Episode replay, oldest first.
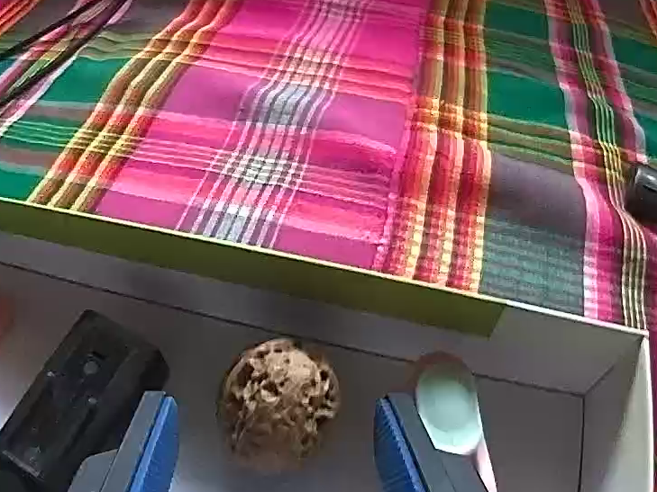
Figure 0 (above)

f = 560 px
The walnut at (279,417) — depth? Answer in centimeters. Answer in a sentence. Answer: The depth is 11.1 cm.
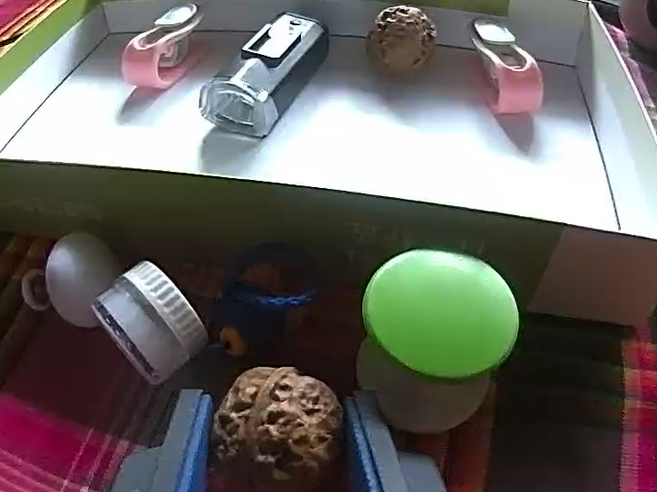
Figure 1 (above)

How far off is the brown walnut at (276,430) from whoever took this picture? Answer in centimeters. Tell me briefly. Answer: Maybe 10.6 cm.
